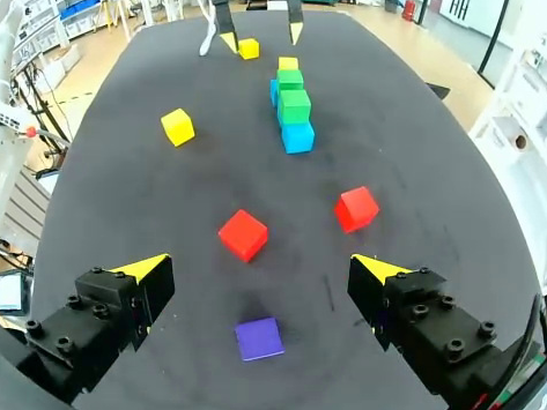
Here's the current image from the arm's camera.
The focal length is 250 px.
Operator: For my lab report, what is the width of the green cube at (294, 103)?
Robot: 34 mm
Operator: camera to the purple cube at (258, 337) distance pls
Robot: 146 mm
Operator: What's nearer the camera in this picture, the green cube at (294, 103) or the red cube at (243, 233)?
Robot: the red cube
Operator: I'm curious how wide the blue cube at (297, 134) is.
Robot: 36 mm
